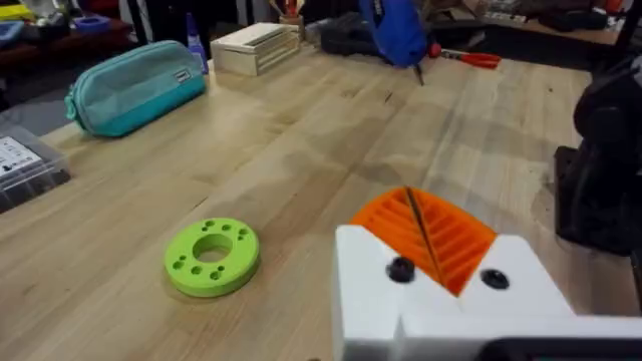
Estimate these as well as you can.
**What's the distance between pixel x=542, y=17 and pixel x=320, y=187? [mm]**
roughly 1115 mm

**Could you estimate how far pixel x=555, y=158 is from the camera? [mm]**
roughly 511 mm

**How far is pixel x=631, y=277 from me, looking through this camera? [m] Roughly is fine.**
roughly 0.36 m

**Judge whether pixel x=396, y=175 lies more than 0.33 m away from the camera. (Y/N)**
Y

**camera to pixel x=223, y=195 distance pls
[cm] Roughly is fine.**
roughly 45 cm

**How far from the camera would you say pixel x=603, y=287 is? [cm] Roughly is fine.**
roughly 35 cm

